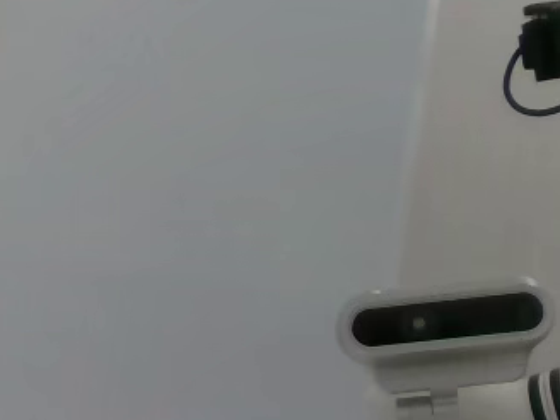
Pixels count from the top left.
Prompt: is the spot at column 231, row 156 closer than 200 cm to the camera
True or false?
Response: True

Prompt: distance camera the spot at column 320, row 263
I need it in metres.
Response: Roughly 0.85 m

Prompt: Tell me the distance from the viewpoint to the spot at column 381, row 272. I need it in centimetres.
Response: Roughly 85 cm

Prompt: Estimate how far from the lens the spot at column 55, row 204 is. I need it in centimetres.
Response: Roughly 87 cm

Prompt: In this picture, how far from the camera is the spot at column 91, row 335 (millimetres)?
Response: Roughly 854 mm

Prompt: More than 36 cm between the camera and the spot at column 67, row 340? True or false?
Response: True

